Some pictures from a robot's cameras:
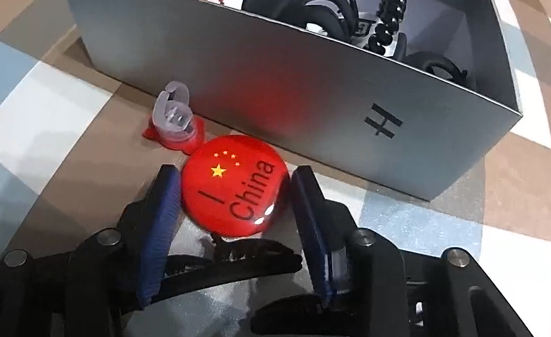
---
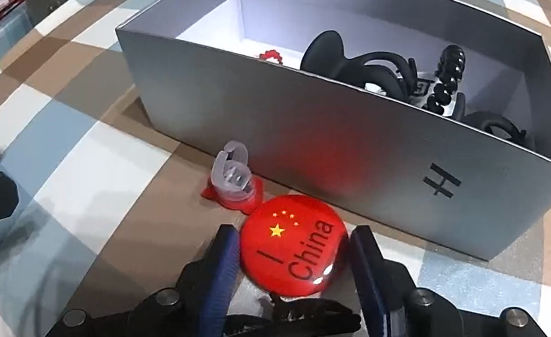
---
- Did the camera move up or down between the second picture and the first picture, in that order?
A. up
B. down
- B
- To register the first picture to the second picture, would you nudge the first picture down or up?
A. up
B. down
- B
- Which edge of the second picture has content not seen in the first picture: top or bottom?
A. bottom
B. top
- B
